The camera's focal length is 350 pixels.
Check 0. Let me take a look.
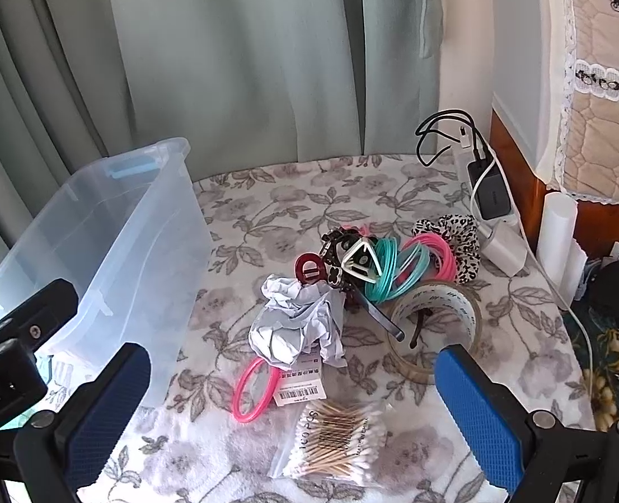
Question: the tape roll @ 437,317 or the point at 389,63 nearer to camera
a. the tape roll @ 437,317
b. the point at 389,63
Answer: a.

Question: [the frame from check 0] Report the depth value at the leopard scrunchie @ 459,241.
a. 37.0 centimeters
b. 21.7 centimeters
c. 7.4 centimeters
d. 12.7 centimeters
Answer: a.

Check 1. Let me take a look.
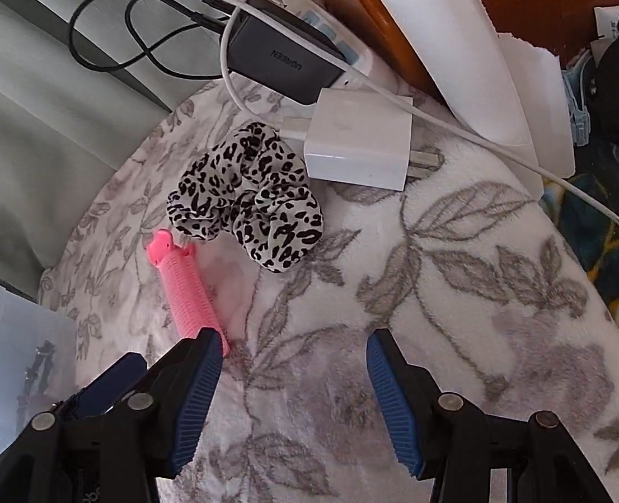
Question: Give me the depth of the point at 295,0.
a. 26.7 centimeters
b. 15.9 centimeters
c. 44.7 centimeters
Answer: a.

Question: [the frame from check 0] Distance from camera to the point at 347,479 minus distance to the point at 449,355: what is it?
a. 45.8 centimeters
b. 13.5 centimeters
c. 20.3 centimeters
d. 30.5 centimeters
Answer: b.

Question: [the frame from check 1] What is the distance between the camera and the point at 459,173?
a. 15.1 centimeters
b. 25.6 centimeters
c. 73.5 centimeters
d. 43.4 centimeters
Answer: a.

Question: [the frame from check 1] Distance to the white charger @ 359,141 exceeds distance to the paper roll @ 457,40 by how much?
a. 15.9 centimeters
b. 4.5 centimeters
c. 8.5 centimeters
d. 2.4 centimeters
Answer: b.

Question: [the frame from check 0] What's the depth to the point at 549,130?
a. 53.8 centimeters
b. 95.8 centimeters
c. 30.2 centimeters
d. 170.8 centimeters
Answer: c.

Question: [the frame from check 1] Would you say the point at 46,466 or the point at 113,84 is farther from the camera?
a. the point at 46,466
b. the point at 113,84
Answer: b.

